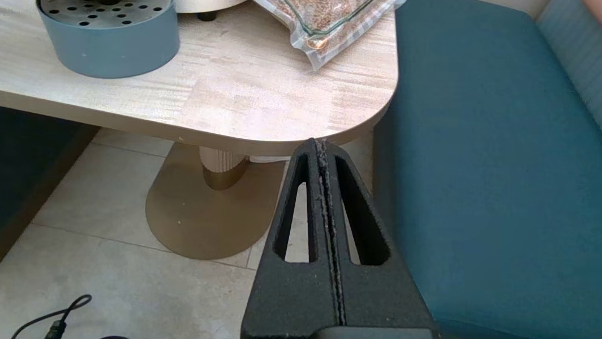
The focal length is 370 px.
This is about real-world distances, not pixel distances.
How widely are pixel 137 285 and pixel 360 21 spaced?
82.5 centimetres

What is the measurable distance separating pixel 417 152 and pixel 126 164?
34.29 inches

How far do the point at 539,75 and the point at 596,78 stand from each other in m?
0.145

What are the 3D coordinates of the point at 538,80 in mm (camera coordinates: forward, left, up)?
(904, -579, 218)

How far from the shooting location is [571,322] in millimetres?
540

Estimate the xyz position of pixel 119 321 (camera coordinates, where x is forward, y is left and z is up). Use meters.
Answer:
(0.839, 0.431, -0.360)

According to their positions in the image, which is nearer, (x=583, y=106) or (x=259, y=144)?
(x=259, y=144)

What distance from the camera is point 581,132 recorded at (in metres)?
0.797

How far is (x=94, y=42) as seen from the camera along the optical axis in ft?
0.977

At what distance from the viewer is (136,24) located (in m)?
0.308

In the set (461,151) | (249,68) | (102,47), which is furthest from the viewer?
(461,151)

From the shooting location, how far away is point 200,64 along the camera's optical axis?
1.186 ft

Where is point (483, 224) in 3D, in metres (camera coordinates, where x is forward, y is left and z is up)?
(0.624, -0.307, -0.093)

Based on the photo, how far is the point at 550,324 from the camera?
1.756 feet

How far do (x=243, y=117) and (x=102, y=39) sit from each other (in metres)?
0.135

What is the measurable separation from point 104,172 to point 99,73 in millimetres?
879

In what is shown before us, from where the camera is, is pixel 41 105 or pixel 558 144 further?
pixel 558 144

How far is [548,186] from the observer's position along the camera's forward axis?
69.1 centimetres

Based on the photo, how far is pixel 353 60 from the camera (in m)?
0.390

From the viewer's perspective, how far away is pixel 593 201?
68.2cm

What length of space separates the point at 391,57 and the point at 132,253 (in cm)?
84.7

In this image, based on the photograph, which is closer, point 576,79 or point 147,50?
point 147,50

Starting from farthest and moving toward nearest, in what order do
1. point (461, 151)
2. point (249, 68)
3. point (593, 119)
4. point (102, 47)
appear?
1. point (593, 119)
2. point (461, 151)
3. point (249, 68)
4. point (102, 47)
